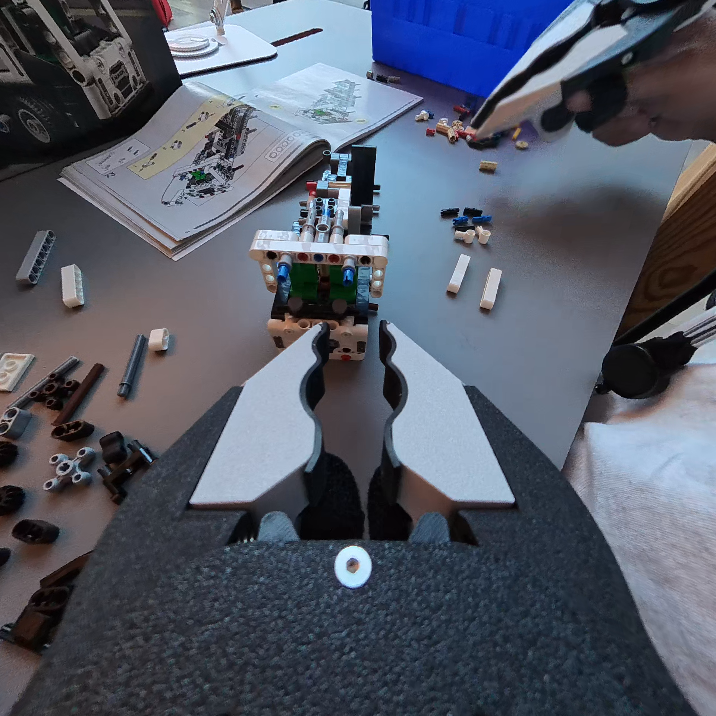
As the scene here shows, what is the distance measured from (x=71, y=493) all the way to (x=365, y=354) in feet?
0.56

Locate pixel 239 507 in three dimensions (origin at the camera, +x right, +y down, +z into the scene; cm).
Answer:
(-2.5, 3.1, 6.3)

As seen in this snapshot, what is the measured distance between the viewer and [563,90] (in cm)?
22.6

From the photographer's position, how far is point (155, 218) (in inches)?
9.99

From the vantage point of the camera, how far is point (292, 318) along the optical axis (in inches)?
6.74

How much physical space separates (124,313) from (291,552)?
0.23 m

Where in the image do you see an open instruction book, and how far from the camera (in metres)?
[232,155], 0.287 metres

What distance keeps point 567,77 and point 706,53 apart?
9.9 cm

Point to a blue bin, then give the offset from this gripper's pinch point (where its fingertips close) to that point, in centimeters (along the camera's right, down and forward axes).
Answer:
(445,38), offset (11.1, -39.1, 22.9)

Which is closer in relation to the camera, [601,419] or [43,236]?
[601,419]

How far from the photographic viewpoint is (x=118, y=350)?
0.19 metres

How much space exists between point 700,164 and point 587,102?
0.66 metres

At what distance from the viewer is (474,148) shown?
33.3 centimetres

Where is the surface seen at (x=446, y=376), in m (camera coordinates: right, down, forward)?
(0.030, 0.006, 0.100)

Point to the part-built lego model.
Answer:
[321, 271]

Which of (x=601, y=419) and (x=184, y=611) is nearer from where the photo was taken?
(x=184, y=611)

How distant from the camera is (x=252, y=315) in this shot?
210 mm

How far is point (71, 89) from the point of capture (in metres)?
0.28

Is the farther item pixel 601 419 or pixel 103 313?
pixel 103 313

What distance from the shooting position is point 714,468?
0.12 meters
